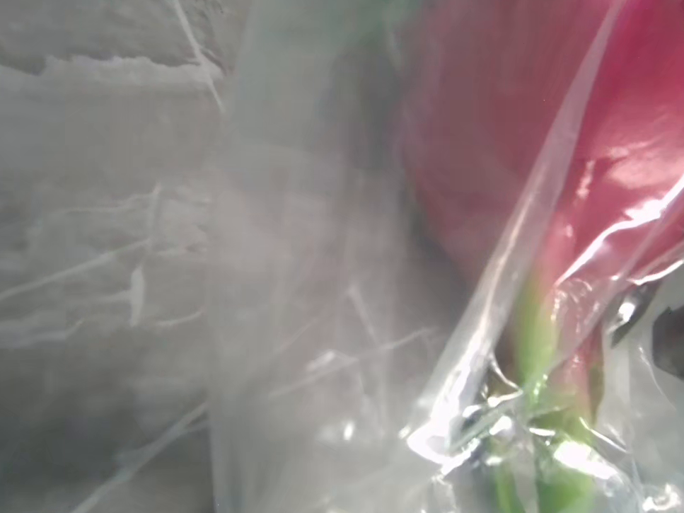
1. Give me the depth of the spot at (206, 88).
Roughly 0.117m
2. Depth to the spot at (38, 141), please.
Roughly 0.095m
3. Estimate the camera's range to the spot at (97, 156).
Roughly 0.100m
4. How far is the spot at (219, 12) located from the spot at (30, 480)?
Roughly 0.103m
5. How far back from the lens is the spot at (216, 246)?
Roughly 0.112m
